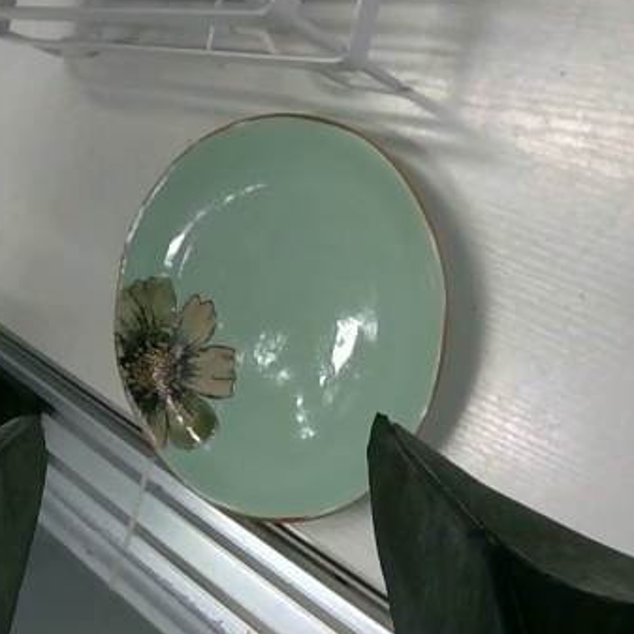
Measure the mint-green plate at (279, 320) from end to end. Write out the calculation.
Real size ≈ 19.4 cm
Edge pixels: (259, 516), (302, 117)
Size in the image = √((302 − 259)² + (516 − 117)²) = 401 px
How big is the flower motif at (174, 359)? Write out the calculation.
Real size ≈ 9.7 cm
Edge pixels: (139, 281), (209, 435)
Size in the image = √((209 − 139)² + (435 − 281)²) = 169 px
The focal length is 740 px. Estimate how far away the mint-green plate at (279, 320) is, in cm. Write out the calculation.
Depth = focal length × real size ÷ size in the image = 740 × 19.4 ÷ 401 = 35.8 cm
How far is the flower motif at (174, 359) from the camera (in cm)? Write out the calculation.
Depth = focal length × real size ÷ size in the image = 740 × 9.7 ÷ 169 = 42.5 cm
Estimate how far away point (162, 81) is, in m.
0.432
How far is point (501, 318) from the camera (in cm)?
31.3
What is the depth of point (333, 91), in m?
0.362
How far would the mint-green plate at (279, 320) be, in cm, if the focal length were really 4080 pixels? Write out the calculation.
Depth = focal length × real size ÷ size in the image = 4080 × 19.4 ÷ 401 = 197.4 cm
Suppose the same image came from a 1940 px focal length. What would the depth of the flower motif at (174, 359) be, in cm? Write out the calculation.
Depth = focal length × real size ÷ size in the image = 1940 × 9.7 ÷ 169 = 111.3 cm
